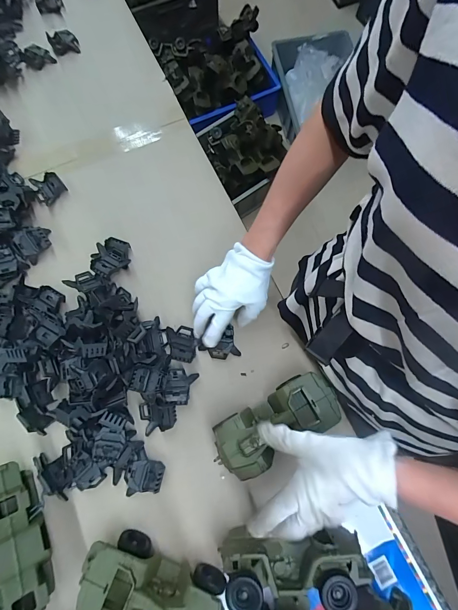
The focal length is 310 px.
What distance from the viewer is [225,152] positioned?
1141 millimetres

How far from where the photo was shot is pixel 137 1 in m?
1.128

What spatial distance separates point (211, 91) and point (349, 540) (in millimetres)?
1456

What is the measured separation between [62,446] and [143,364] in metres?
0.178

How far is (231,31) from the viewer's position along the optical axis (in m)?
1.233

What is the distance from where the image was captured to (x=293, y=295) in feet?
1.424

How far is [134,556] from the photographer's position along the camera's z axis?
0.391 metres

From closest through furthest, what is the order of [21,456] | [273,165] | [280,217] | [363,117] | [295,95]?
[363,117]
[280,217]
[21,456]
[273,165]
[295,95]

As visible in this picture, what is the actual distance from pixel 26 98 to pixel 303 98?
3.555ft

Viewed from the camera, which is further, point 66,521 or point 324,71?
point 324,71

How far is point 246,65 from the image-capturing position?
122.4cm

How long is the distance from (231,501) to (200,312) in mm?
285

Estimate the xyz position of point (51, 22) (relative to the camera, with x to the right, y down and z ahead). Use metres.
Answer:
(-0.381, -0.606, 0.659)

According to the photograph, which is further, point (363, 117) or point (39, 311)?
point (39, 311)

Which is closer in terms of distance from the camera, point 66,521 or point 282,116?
point 66,521

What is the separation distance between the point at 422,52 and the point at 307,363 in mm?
401

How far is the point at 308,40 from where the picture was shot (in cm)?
130.7

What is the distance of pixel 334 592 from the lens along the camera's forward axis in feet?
1.214

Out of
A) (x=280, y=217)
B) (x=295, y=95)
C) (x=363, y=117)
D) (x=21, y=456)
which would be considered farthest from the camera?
(x=295, y=95)

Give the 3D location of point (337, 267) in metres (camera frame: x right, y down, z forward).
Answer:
(0.133, -0.046, 0.376)

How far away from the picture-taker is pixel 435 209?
0.172 metres

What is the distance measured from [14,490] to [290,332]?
1.487 feet

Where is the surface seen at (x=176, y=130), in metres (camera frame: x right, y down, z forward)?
(-0.104, -0.350, 0.614)
